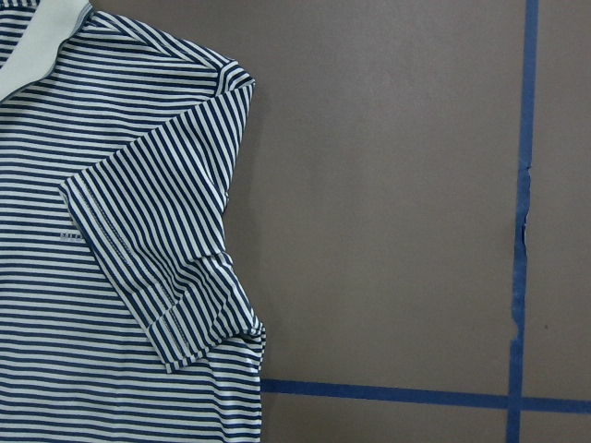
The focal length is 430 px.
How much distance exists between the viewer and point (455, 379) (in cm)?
31.5

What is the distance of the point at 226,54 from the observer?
33.5 cm

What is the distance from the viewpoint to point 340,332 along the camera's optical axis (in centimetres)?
31.8

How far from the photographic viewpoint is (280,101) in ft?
1.089

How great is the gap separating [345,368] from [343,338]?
0.073 ft

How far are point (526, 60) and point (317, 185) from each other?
19.3 centimetres

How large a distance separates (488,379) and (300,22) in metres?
0.308

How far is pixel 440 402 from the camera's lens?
314 mm

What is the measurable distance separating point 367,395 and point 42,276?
25.6cm

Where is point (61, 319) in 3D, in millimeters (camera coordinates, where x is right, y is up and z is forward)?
(-172, -73, 312)

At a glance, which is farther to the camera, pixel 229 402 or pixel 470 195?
pixel 470 195

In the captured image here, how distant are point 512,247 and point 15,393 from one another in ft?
1.252

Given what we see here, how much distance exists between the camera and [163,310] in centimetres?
31.6

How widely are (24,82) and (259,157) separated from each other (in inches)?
7.24

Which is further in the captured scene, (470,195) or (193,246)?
(470,195)

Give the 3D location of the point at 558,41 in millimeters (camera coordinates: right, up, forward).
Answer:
(207, 141, 336)

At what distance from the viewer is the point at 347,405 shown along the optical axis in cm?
31.4

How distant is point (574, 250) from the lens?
0.324m

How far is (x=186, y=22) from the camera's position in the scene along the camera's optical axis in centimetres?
33.7

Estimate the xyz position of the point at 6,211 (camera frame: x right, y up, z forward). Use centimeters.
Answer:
(-21.5, 0.6, 31.5)
